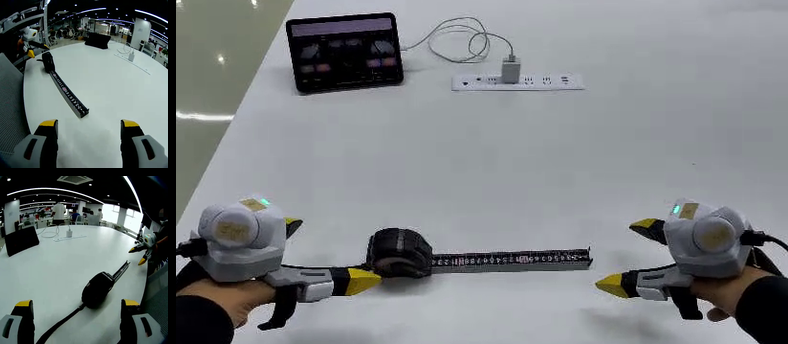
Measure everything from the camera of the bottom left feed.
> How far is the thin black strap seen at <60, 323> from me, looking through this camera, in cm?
The camera is 12.2 cm from the thin black strap seen at <60, 323>.
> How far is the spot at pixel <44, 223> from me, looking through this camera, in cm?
The camera is 264.3 cm from the spot at pixel <44, 223>.
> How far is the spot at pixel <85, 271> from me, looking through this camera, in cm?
The camera is 28.9 cm from the spot at pixel <85, 271>.
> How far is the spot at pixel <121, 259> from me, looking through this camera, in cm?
The camera is 41.6 cm from the spot at pixel <121, 259>.
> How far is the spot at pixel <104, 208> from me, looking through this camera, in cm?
The camera is 516.9 cm from the spot at pixel <104, 208>.
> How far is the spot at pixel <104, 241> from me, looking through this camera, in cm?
The camera is 65.3 cm from the spot at pixel <104, 241>.
